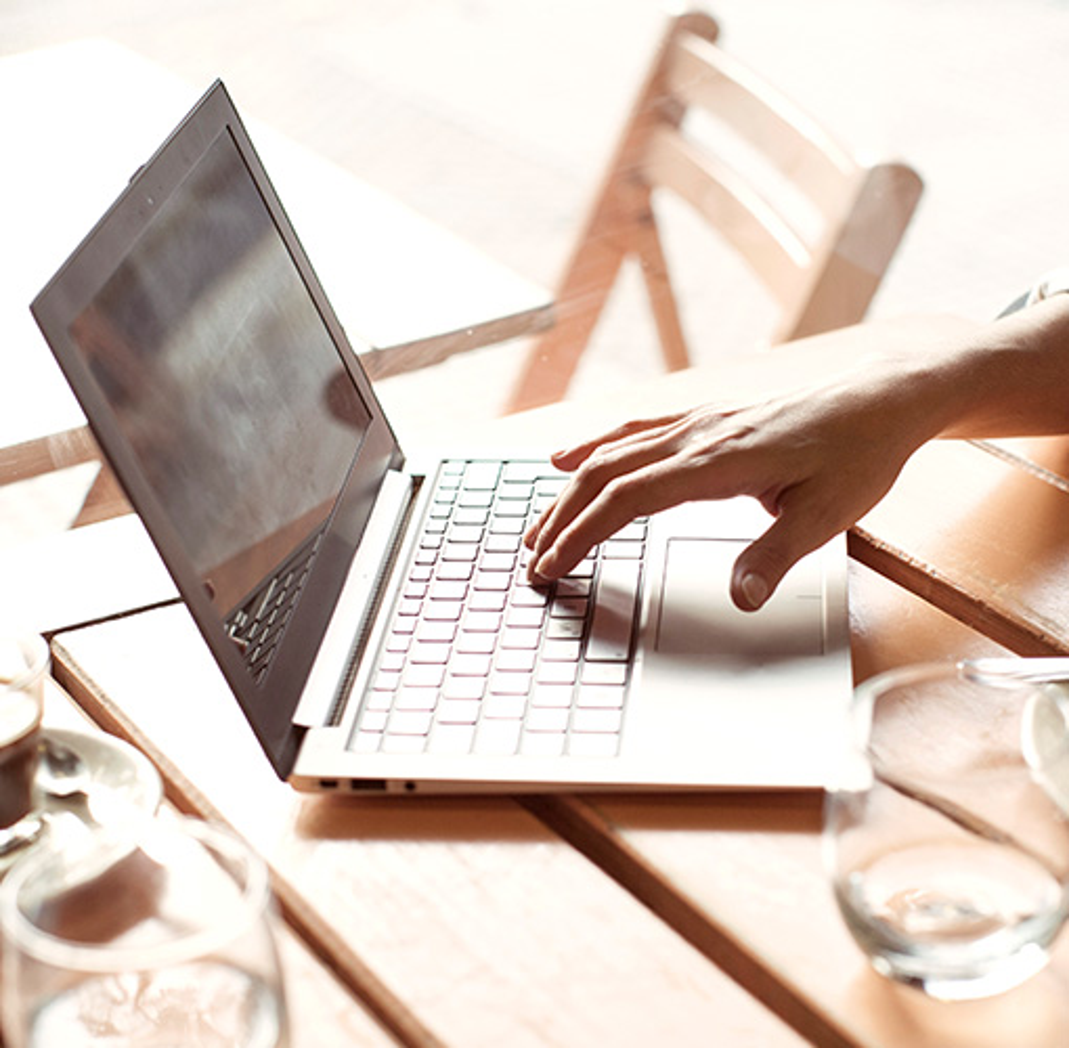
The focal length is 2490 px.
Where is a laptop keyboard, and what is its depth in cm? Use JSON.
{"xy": [504, 629], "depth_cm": 107.5}
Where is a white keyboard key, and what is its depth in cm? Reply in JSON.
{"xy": [615, 610], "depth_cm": 108.3}
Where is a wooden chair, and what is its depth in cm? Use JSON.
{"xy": [738, 198], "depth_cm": 173.4}
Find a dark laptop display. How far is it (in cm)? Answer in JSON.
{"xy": [210, 382], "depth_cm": 105.5}
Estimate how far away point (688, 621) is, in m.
1.069
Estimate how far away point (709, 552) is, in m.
1.126
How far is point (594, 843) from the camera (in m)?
0.968
